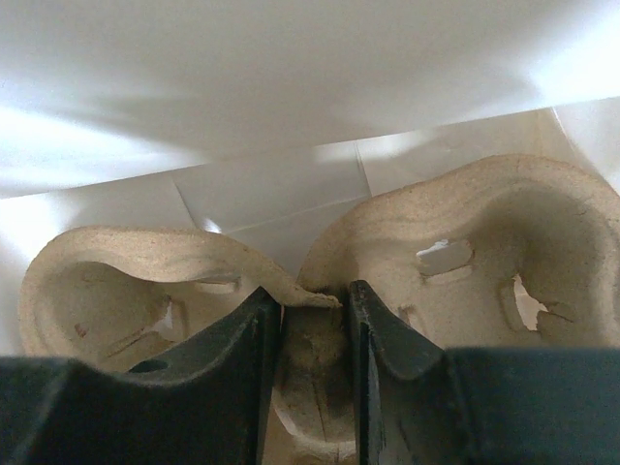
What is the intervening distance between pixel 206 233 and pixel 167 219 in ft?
0.164

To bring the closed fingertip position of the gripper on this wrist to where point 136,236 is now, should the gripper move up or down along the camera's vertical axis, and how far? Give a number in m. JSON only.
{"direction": "up", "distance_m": 0.018}

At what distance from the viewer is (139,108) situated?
14.8cm

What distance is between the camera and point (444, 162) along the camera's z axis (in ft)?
0.525

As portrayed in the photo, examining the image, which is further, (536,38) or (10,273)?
(10,273)

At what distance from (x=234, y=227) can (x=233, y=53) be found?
67 millimetres

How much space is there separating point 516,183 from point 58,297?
6.01 inches

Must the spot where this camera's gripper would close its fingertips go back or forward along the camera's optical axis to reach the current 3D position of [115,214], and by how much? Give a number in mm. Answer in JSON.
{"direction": "forward", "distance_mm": 21}

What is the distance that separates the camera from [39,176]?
0.163 m

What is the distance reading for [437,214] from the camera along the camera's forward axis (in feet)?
0.420

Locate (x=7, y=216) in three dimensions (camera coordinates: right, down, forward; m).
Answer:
(-0.120, -0.006, 0.173)

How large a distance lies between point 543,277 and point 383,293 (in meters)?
0.055

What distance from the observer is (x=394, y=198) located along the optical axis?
13.0 centimetres

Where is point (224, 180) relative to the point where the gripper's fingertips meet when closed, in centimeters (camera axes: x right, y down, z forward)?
(-3.4, -3.9, 1.6)

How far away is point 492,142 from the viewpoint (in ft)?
0.513

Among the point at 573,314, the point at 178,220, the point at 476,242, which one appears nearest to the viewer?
the point at 573,314

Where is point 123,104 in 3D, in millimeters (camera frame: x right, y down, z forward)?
(-63, -44, 147)

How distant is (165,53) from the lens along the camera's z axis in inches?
5.43

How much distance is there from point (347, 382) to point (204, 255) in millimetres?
59

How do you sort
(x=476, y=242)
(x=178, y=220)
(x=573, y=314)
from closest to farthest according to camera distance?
(x=573, y=314)
(x=476, y=242)
(x=178, y=220)

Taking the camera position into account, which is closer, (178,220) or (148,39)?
(148,39)

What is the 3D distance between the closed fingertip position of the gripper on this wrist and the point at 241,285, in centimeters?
2.6

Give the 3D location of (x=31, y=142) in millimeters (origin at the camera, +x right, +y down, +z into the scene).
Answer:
(-99, -32, 155)

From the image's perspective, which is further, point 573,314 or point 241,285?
point 241,285

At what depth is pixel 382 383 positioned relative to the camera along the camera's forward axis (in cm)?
6.8

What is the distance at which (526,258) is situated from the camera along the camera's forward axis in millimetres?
143

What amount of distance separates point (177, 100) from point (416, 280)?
106 mm
